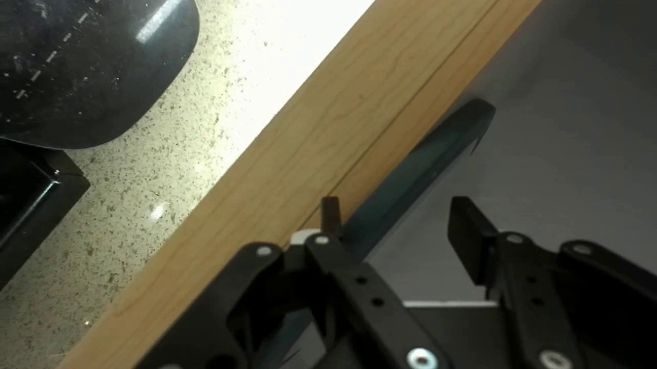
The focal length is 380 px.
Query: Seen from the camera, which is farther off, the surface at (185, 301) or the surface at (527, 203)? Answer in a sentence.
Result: Of the surface at (185, 301) and the surface at (527, 203), the one with the larger depth is the surface at (527, 203).
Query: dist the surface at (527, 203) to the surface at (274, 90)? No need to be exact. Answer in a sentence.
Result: The surface at (527, 203) and the surface at (274, 90) are 34 centimetres apart.
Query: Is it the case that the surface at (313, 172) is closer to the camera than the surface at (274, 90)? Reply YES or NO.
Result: YES
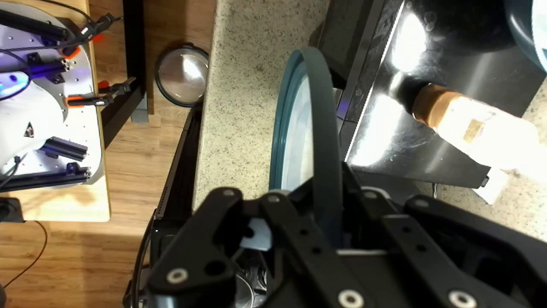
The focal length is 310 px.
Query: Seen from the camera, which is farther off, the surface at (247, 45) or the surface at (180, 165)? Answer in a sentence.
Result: Of the surface at (247, 45) and the surface at (180, 165), the one with the larger depth is the surface at (180, 165).
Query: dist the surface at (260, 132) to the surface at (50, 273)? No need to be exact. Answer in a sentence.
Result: The surface at (260, 132) and the surface at (50, 273) are 204 centimetres apart.
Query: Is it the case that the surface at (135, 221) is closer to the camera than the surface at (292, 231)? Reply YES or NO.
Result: NO
